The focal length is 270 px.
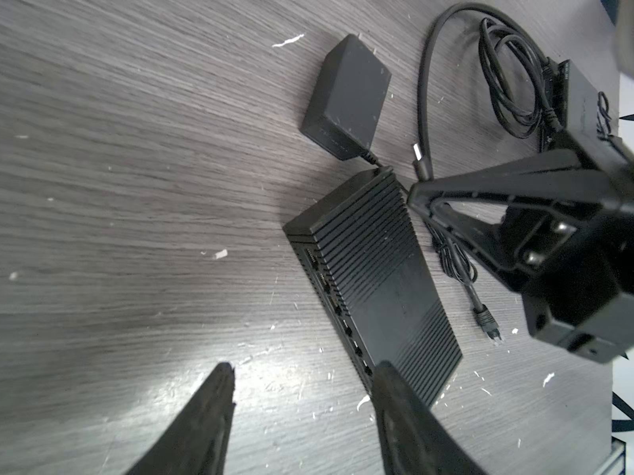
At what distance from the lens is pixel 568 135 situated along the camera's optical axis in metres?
0.156

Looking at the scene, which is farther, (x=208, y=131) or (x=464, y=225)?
(x=464, y=225)

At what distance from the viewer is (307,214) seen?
0.145 metres

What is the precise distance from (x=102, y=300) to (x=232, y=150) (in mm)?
82

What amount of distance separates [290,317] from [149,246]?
7.9 cm

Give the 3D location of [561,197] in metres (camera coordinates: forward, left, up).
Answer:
(0.123, -0.107, 0.017)

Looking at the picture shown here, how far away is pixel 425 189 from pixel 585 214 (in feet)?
0.216

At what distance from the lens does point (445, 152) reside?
0.747 feet

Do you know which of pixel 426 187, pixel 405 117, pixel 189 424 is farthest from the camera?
pixel 405 117

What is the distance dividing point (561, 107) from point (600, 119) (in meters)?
0.149

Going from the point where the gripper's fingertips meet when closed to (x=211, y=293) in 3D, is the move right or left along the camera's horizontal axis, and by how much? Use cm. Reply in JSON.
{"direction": "left", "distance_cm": 4.4}

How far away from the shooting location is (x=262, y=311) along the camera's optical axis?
0.141 meters

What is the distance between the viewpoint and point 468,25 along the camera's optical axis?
9.59 inches

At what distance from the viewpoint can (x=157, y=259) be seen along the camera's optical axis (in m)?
0.113

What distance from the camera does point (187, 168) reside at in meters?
0.118

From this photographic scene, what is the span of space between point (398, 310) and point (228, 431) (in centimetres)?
10.6

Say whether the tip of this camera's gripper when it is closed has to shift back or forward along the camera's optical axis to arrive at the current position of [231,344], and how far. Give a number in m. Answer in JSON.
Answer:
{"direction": "forward", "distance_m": 0.036}

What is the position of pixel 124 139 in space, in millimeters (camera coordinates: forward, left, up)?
(104, 80, 38)

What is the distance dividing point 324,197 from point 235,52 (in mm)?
85

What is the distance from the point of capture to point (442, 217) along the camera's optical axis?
0.162 meters

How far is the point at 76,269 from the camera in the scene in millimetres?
97

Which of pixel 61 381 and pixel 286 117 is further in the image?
pixel 286 117

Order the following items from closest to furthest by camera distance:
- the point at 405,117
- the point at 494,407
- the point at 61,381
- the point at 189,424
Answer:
the point at 189,424 → the point at 61,381 → the point at 405,117 → the point at 494,407

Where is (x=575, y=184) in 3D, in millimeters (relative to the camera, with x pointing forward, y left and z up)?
(127, -116, 23)

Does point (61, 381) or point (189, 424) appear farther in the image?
point (61, 381)

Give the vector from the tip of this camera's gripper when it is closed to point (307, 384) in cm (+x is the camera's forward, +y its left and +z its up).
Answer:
(6.2, -0.1, -3.3)

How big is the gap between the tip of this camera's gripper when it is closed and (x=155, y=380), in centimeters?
6.8
